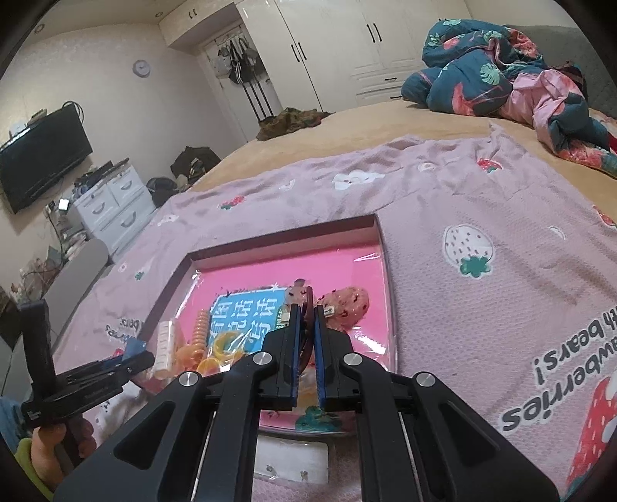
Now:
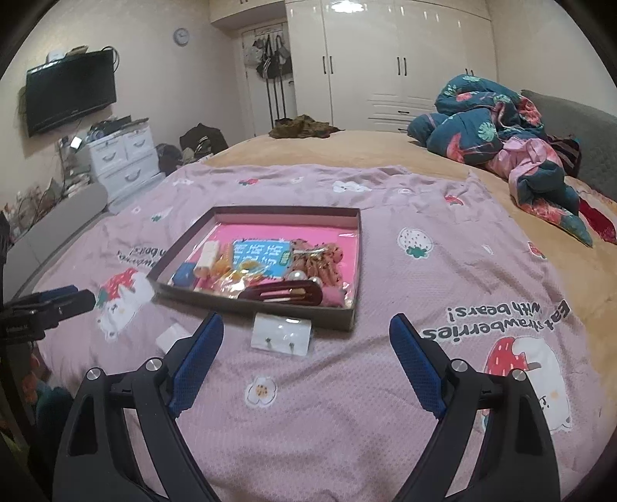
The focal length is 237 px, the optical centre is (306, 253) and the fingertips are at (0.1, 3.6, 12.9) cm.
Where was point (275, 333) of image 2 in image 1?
[279, 459]
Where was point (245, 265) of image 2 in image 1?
[220, 343]
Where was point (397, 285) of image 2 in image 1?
[457, 336]
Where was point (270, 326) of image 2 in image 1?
[270, 450]
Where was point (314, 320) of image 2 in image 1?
[331, 440]
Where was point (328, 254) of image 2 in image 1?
[342, 300]
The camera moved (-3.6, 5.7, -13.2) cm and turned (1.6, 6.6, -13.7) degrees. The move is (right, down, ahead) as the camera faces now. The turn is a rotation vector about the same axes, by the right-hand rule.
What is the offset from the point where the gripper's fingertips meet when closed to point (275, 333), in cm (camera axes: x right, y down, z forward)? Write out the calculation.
In image 1: (279, 459)
Lens distortion: too large to triangulate
Estimated depth ≈ 24.6 cm
Right of the camera ≈ -3.3 cm
Down from the camera ≈ 8.7 cm
Offset = (right, down, depth) - fingertips = (-3.3, 8.7, 24.6) - (0.1, 3.6, 12.9) = (-3.4, 5.1, 11.7) cm
Between the fingers? no
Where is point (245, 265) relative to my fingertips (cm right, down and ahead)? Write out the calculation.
In image 1: (220, 343)
Lens distortion: noticeable, but triangulation still works here
Without the rotation = (220, 343) rotated by (-1.6, -6.6, 13.7) degrees = (165, 328)
Disparity in x = 165 - 245 = -80 px
Pixels from centre = 165 - 306 = -141 px
Depth = (focal length * move right - pixels from centre * move ahead) / disparity = (237 * (-3.6) - (-141) * (-13.2)) / (-80) = (-853.2 - 1861.2) / (-80) = -2714.4 / (-80) = 33.9 cm
Right of the camera ≈ -8.9 cm
Down from the camera ≈ 1.7 cm
Offset = (right, down, depth) - fingertips = (-8.9, 1.7, 33.9) - (0.1, 3.6, 12.9) = (-9.0, -1.9, 21.0) cm
Between the fingers? no
